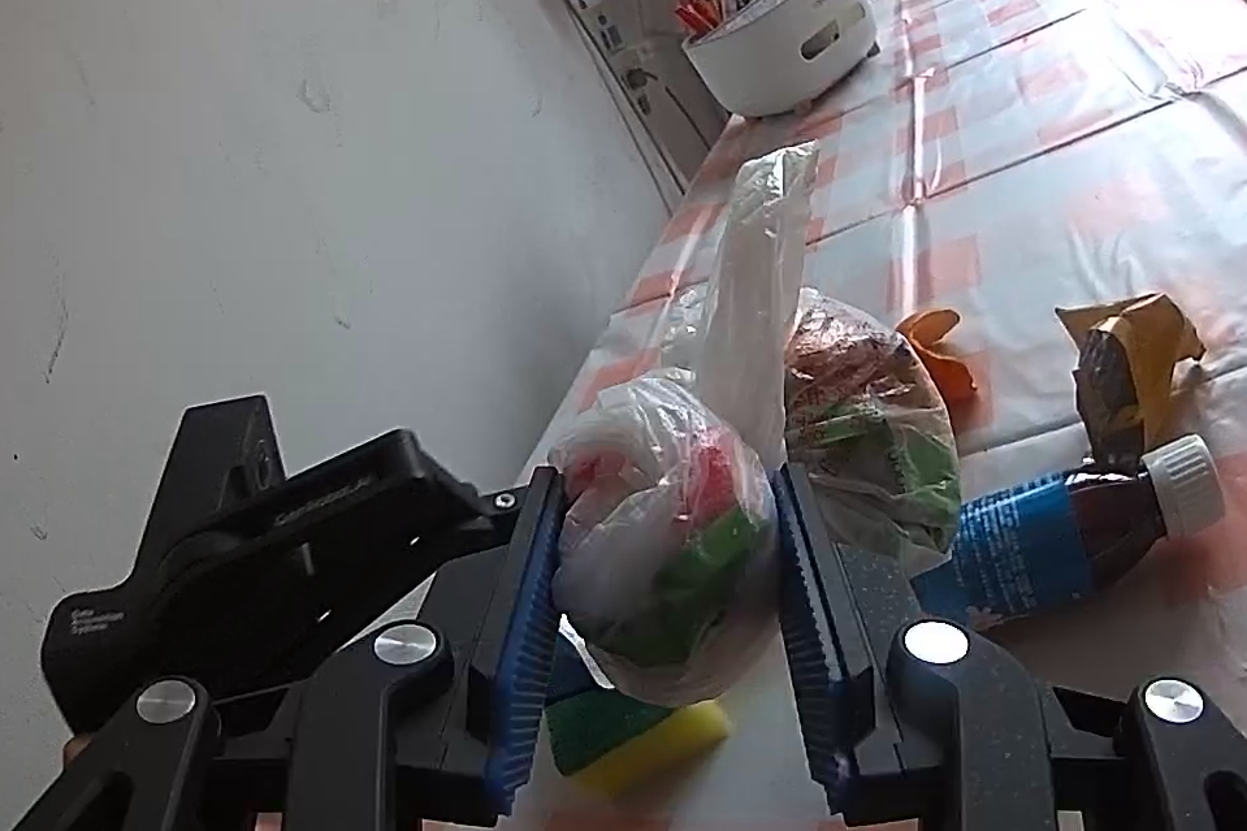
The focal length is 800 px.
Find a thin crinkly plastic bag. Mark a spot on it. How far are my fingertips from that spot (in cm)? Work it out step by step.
Where the fingertips would meet: at (671, 520), depth ≈ 12.9 cm
Thin crinkly plastic bag: at (662, 583), depth ≈ 9.4 cm
Forward = object depth − fingertip depth = 9.4 − 12.9 = -3.5 cm
Right of the fingertips ≈ -0.1 cm
Down from the fingertips ≈ -0.2 cm
Total distance = √(forward² + right² + down²) = √((-3.5)² + (-0.1)² + (-0.2)²) = 3.5 cm
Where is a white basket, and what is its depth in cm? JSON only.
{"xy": [806, 31], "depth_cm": 78.0}
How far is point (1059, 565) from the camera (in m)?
0.208
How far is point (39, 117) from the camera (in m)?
0.434
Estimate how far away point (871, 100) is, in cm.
73.6
